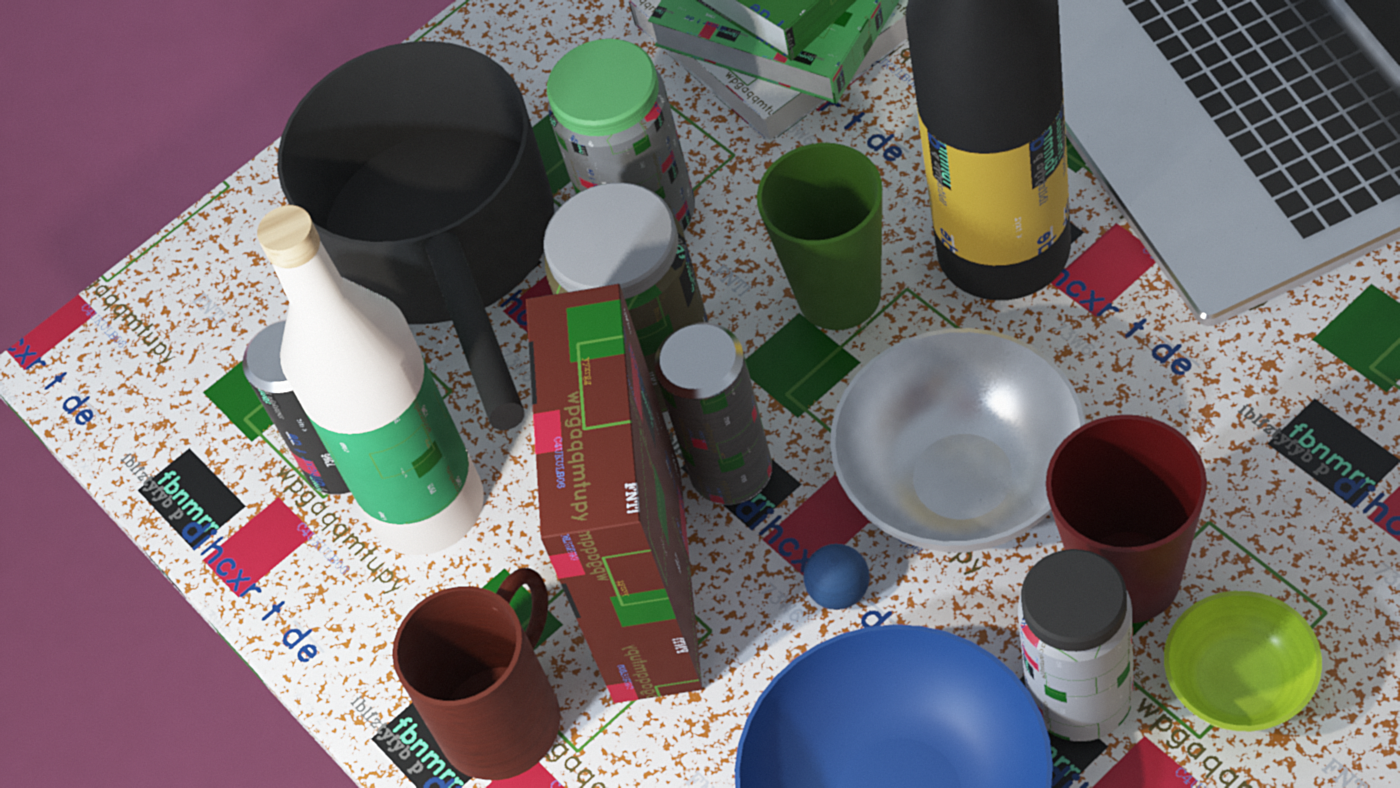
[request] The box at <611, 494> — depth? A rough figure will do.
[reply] 4 feet
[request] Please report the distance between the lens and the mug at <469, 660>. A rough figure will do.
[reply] 5 feet
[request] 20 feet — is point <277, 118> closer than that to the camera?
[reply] Yes
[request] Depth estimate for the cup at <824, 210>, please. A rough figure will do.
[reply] 5 feet
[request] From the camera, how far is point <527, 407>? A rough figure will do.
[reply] 5 feet
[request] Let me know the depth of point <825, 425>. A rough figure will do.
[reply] 5 feet
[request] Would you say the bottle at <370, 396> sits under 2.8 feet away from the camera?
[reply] No
